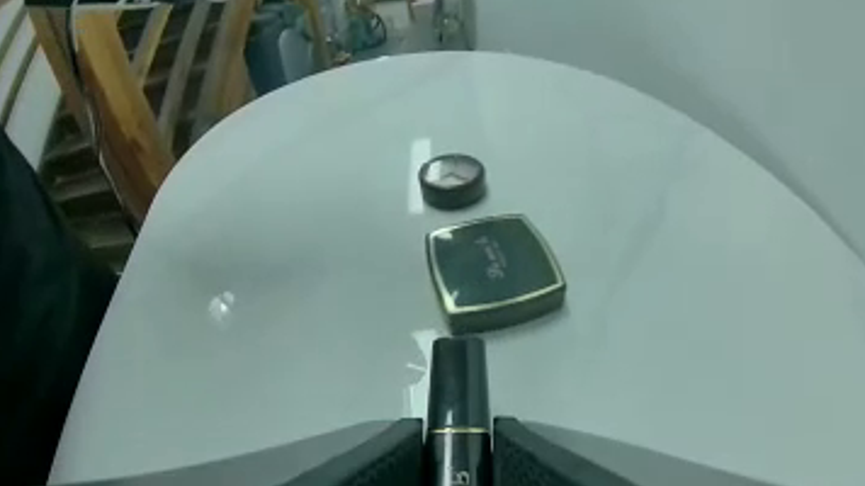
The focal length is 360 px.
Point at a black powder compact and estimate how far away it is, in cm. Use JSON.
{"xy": [494, 270], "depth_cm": 18.9}
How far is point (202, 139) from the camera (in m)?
0.408
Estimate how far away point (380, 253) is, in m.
0.233
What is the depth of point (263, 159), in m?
0.349
